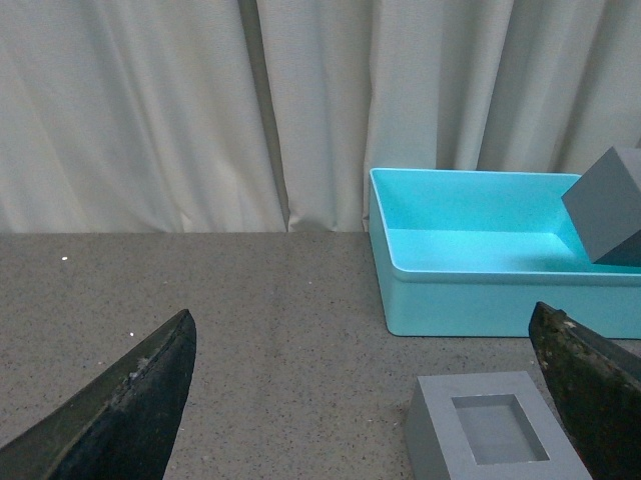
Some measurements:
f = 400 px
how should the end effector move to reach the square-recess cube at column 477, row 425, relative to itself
Right: 10.6 cm / down: 19.4 cm / forward: 10.8 cm

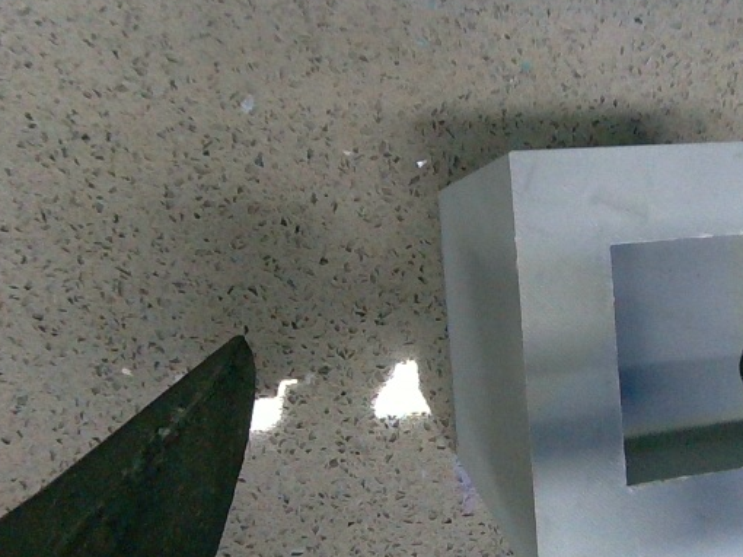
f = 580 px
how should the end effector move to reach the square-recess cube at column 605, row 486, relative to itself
Right: 2.4 cm / down: 3.2 cm / back: 0.3 cm

